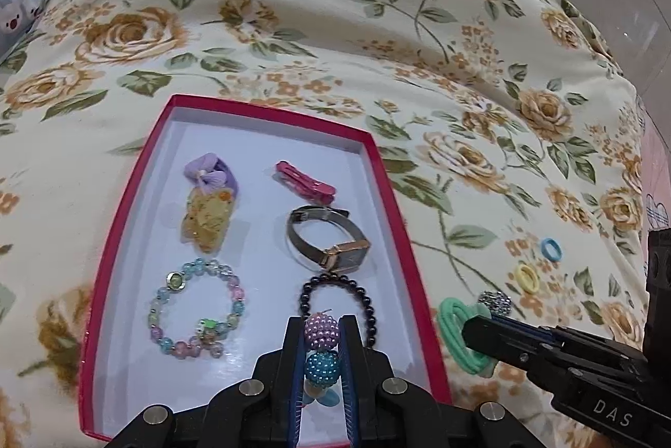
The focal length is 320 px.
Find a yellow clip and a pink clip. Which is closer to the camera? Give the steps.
Yellow clip: pixel (206, 217), depth ~ 20.2 cm
Pink clip: pixel (305, 182), depth ~ 27.0 cm
Comparison: 20.2 < 27.0
Closer to the camera: yellow clip
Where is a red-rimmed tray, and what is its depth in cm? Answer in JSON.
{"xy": [398, 222], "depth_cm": 26.0}
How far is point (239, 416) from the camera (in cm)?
6.8
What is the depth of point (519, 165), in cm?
47.7
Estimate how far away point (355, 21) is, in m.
0.443
